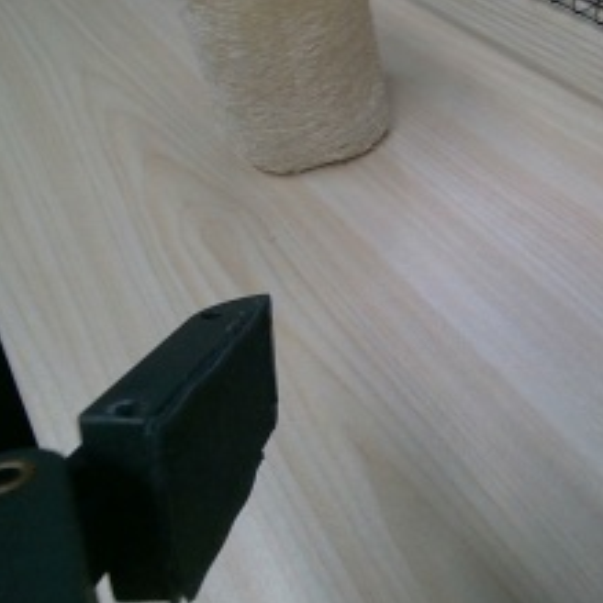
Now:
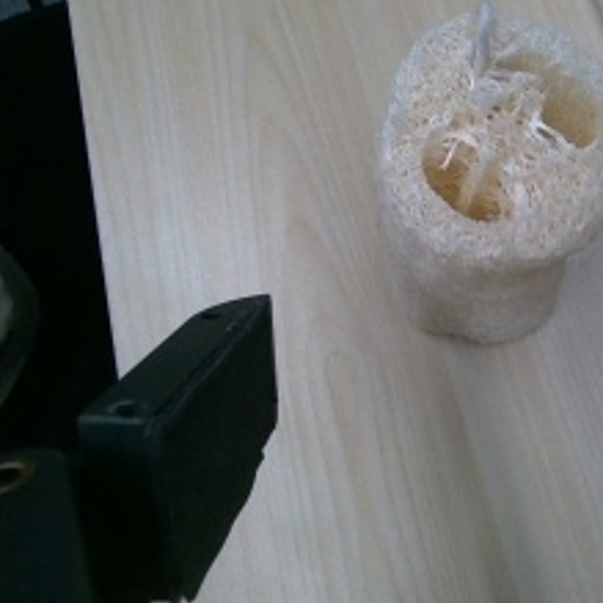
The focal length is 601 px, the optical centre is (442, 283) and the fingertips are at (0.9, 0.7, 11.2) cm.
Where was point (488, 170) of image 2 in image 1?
out of view
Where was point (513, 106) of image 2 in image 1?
out of view
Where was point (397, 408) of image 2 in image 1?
[279, 236]
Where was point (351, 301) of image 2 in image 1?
[212, 185]
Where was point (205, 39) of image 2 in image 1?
[43, 85]
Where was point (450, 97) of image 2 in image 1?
out of view
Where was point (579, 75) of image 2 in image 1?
out of view
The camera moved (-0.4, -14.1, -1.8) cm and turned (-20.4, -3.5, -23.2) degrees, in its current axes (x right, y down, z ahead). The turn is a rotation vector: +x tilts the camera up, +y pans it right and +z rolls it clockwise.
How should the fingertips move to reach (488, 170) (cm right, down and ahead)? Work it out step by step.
Match in image 1: out of view, so can't triangulate
Depth by eye ≈ 13.9 cm
Right of the camera = (x - centre x) × depth / focal length = (488 - 442) × 13.9 / 601 = 1.1 cm
Down from the camera = (y - centre y) × depth / focal length = (170 - 283) × 13.9 / 601 = -2.6 cm
From the fingertips = (right, down, depth) - fingertips = (1.1, -2.6, 13.9) - (0.9, 0.7, 11.2) = (0.2, -3.3, 2.7) cm
Between the fingers? no
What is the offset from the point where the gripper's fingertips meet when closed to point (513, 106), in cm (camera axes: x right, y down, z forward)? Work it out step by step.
Match in image 1: out of view, so can't triangulate
Depth by eye ≈ 13.9 cm
Right of the camera = (x - centre x) × depth / focal length = (513 - 442) × 13.9 / 601 = 1.6 cm
Down from the camera = (y - centre y) × depth / focal length = (106 - 283) × 13.9 / 601 = -4.1 cm
From the fingertips = (right, down, depth) - fingertips = (1.6, -4.1, 13.9) - (0.9, 0.7, 11.2) = (0.7, -4.8, 2.7) cm
Between the fingers? no
